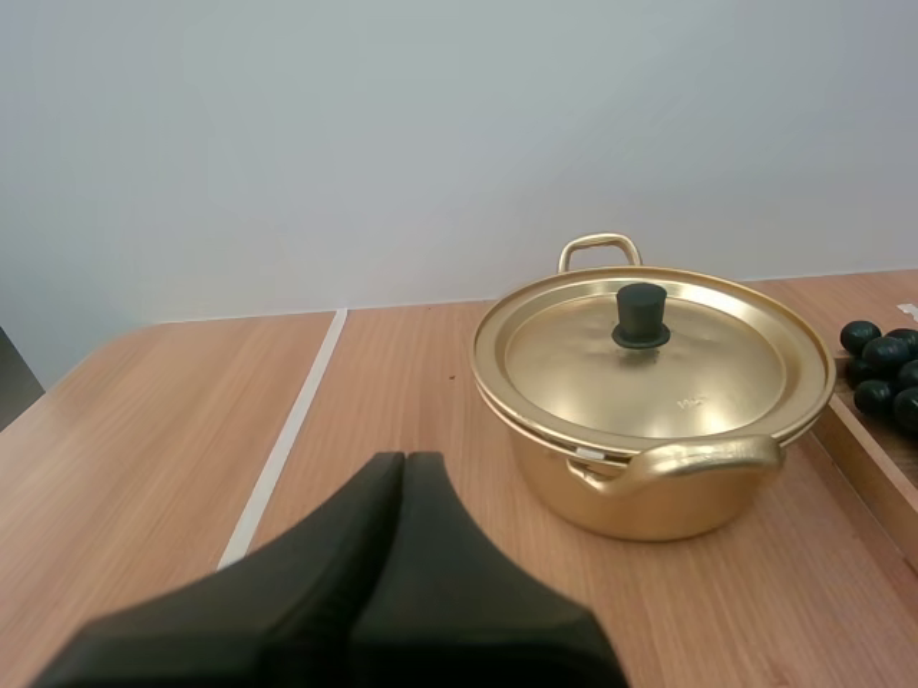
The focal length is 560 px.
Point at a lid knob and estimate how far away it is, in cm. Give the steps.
Location: (641, 301)
Edge pixels: (641, 283), (641, 349)
Span in pixels = 349 − 283 = 66 px
Actual span ≈ 3.2 cm
Depth = focal length × actual span / span in pixels = 560 × 3.2 / 66 = 27.2 cm
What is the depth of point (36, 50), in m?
0.402
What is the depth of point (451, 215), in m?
0.460
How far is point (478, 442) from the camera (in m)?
0.340
